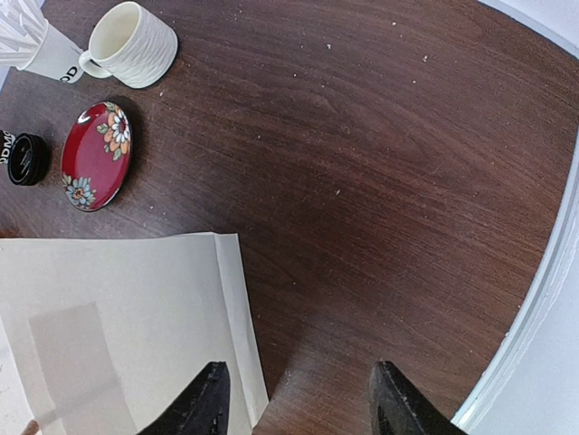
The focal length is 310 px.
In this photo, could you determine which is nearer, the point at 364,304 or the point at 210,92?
the point at 364,304

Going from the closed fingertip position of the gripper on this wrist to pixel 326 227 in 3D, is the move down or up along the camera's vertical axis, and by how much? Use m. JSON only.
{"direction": "up", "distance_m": 0.041}

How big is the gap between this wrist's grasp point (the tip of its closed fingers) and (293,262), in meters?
0.230

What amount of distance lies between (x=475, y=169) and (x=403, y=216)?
0.319 ft

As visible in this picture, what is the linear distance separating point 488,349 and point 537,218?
157 mm

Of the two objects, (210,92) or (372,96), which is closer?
(372,96)

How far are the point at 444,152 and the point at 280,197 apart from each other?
0.601ft

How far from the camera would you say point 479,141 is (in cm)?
28.5

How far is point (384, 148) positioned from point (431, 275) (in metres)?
0.141

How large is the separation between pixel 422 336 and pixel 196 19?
49.4 centimetres

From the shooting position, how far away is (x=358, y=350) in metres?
0.306

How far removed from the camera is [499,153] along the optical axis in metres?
0.280

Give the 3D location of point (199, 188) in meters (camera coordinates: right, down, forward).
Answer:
(-0.110, -0.030, 0.346)

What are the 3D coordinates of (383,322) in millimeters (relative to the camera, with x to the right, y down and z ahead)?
(94, 112, 301)

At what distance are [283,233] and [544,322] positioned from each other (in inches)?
13.49

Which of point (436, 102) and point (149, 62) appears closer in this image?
point (436, 102)

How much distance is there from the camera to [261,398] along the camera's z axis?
0.310 m

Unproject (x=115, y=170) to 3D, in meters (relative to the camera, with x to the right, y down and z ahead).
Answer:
(-0.242, -0.060, 0.366)

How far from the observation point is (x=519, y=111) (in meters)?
0.275

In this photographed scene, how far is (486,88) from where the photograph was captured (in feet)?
0.931

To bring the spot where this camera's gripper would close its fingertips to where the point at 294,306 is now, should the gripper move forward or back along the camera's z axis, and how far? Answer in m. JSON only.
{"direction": "forward", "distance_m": 0.228}

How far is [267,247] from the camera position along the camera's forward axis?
0.328m

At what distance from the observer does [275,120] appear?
330mm

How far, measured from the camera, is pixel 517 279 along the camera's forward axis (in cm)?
27.3

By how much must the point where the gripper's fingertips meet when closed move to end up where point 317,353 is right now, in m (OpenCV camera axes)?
(0.025, 0.098, 0.222)
